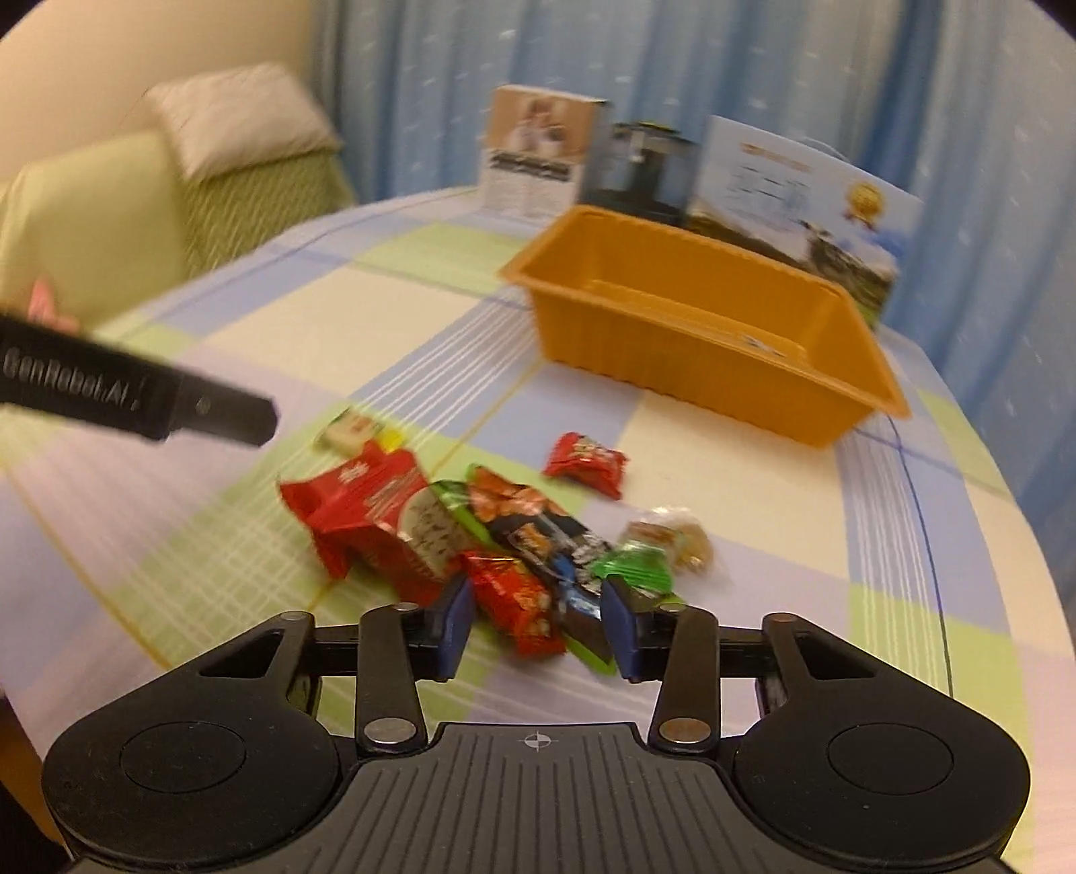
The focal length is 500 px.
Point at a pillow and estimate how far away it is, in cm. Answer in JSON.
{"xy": [241, 116], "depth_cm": 81.9}
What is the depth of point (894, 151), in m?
0.534
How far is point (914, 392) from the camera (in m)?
0.432
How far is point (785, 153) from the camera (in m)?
0.446
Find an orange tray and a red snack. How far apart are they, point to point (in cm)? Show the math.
Orange tray: pixel (697, 302), depth ≈ 43.3 cm
Red snack: pixel (580, 459), depth ≈ 24.1 cm
Gap in the image plane ≈ 19.5 cm
Depth gap = 43.3 - 24.1 = 19.2 cm
Total distance = √(gap in the image plane² + depth gap²) = √(19.5² + 19.2²) = 27.4 cm
